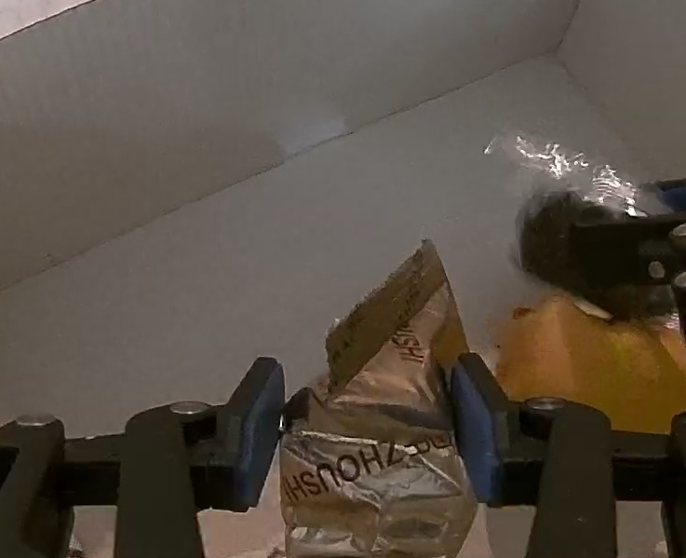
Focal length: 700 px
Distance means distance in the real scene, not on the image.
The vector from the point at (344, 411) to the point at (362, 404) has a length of 0.4 cm.
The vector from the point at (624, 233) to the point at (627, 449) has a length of 8.8 cm.
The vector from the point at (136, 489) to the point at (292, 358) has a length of 15.6 cm.
